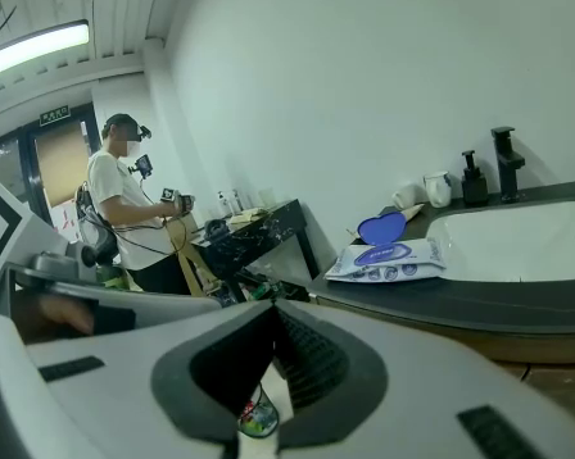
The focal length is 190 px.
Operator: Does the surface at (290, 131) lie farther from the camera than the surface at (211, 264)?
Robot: Yes
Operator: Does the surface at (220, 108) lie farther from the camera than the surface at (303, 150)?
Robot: Yes
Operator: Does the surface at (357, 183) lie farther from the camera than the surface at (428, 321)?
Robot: Yes
